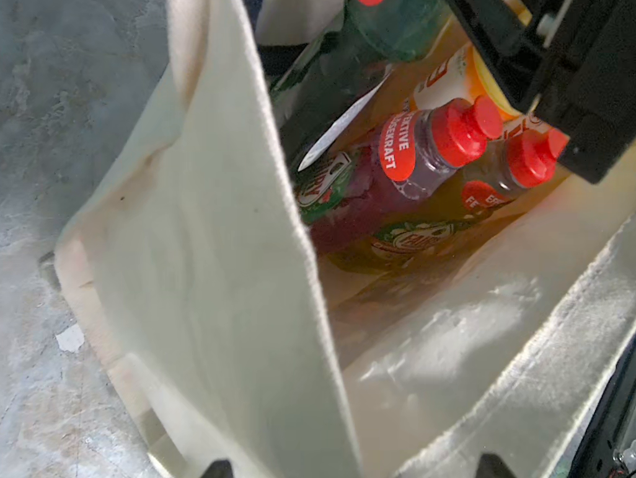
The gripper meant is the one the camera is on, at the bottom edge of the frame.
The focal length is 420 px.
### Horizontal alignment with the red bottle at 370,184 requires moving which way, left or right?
Looks like right.

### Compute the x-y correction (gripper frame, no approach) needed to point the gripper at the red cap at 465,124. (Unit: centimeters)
It's 5.8 centimeters right and 3.9 centimeters up in the gripper's frame.

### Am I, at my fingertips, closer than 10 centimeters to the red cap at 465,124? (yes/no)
no

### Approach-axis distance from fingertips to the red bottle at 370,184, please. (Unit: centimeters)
18.0 centimeters from the fingertips.

